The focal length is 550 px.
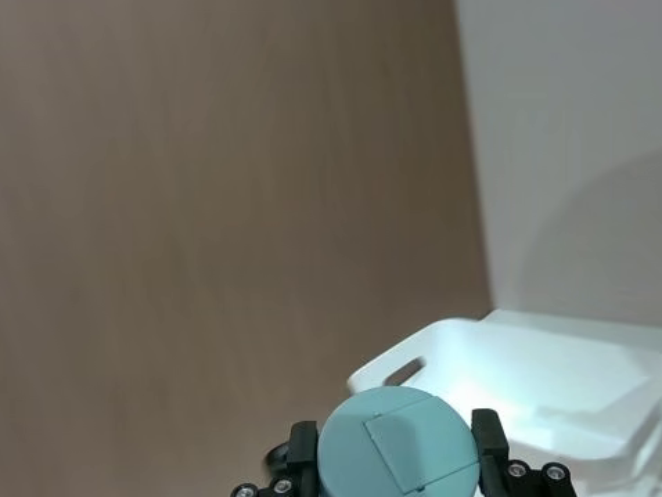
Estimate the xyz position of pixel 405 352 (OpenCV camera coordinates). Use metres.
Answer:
(0.091, 0.127, 0.661)

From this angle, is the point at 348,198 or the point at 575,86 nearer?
the point at 348,198

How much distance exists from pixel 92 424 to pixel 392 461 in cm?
41.6

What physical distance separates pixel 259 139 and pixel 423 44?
1.133 feet

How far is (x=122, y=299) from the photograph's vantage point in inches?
20.18

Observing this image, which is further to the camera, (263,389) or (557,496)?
(263,389)

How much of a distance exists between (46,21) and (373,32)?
1.351ft

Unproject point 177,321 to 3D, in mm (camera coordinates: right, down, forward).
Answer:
(-151, 73, 552)

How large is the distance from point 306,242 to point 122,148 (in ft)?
0.785

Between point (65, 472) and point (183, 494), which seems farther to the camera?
point (183, 494)

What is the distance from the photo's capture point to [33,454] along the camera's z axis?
0.463 m

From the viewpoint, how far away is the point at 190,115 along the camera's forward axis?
55.4 cm

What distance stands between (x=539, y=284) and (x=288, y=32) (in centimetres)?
57.2

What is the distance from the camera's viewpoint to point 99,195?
495 mm

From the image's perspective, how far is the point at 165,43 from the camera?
0.533 metres

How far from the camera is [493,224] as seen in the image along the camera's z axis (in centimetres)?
93.0

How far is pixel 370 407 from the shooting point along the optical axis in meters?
0.175

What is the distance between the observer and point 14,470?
1.490ft

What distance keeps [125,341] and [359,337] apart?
32.1cm

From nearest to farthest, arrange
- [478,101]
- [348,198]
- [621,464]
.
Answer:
[621,464], [348,198], [478,101]

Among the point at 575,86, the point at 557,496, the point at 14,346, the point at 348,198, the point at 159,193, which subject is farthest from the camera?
the point at 575,86

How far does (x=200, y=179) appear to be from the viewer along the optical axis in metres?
0.565

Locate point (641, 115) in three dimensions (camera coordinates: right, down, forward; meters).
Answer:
(0.427, -0.183, 0.717)
